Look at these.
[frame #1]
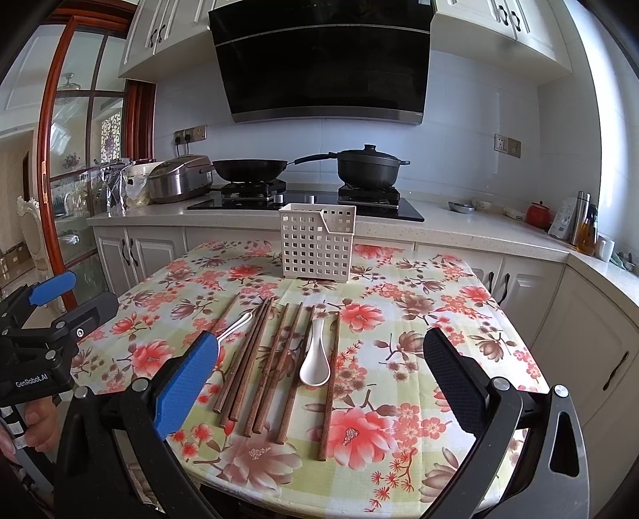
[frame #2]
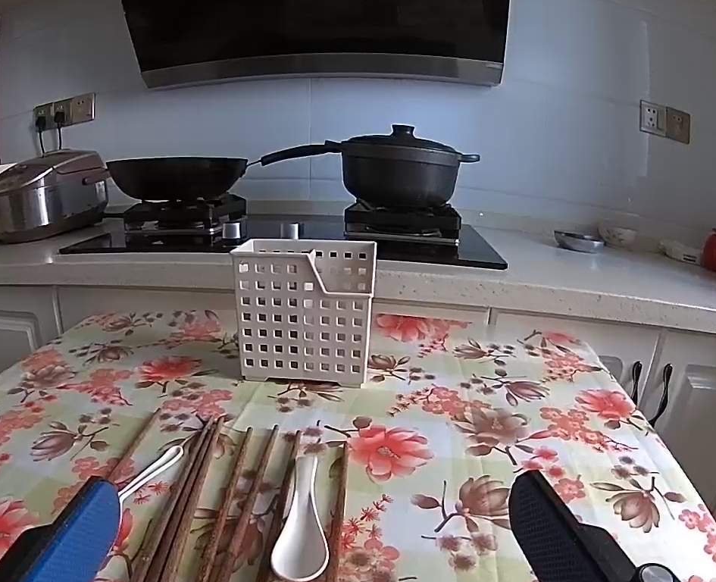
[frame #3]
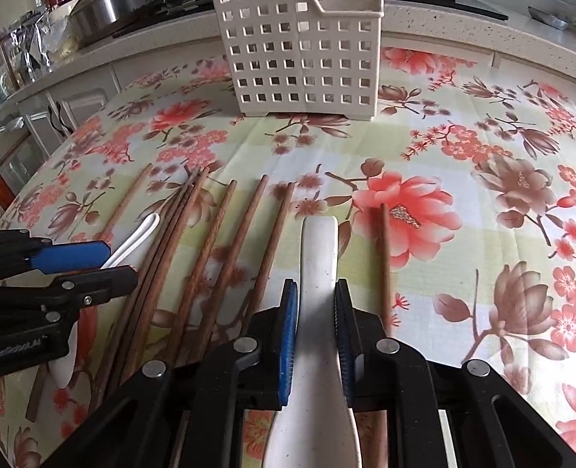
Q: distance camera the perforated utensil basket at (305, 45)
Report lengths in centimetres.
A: 21.7
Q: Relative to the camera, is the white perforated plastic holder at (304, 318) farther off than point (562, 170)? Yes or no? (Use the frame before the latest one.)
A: no
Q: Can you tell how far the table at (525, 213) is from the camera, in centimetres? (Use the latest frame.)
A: 16.9
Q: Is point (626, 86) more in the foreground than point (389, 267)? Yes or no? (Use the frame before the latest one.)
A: no
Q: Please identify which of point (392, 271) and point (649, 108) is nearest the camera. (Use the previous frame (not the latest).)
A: point (392, 271)
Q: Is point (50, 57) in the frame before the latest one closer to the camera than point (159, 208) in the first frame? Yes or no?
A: no
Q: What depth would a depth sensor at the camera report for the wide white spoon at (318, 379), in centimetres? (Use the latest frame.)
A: 9.3
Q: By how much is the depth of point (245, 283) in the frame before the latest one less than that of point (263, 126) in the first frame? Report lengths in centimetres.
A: 63.2
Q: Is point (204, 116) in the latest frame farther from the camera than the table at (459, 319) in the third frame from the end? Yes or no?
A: no
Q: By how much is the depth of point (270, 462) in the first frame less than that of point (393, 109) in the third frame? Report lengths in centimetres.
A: 9.9
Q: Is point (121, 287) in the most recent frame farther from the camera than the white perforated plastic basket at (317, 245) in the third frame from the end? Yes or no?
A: no
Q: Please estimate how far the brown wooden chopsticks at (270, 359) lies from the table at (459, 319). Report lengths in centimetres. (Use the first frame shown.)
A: 32.7
